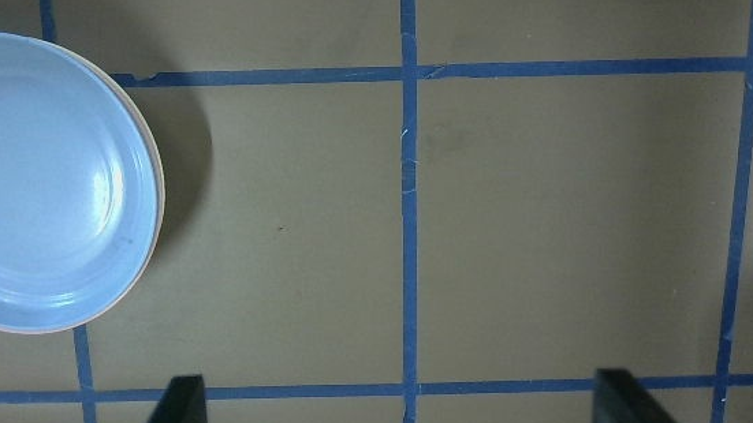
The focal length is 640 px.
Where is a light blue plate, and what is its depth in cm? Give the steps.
Pixel: (37, 179)
Opposite edges: (35, 40), (35, 332)
Size in the image = 332 - 40 = 292 px
Actual size ≈ 20.3 cm
Depth = focal length · actual size / size in the image = 640 · 20.3 / 292 = 44.5 cm
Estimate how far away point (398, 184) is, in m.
0.454
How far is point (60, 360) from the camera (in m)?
0.481
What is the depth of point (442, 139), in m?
0.447
